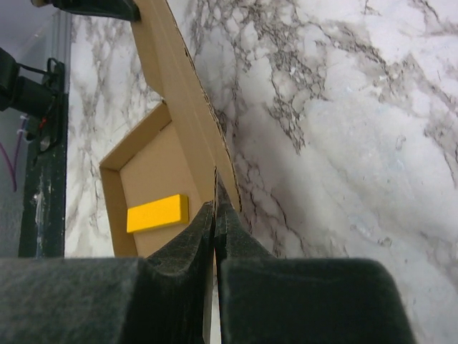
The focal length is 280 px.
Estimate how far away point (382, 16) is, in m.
0.26
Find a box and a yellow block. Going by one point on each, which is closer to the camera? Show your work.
Box: at (172, 154), depth ≈ 33.8 cm
Yellow block: at (170, 211), depth ≈ 29.9 cm
Depths: 29.9 < 33.8
Answer: yellow block
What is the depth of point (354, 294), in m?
0.03
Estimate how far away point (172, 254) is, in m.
0.08
